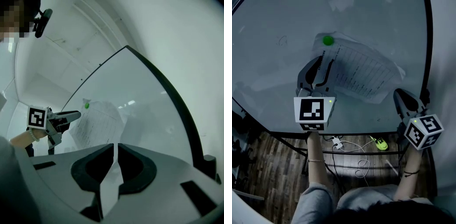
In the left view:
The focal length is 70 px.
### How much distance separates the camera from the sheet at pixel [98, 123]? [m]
about 0.208 m

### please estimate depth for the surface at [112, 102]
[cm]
about 20.0 cm

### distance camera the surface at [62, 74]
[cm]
about 200.6 cm

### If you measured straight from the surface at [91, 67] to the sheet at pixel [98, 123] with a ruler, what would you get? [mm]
about 2514 mm

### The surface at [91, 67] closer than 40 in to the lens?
no

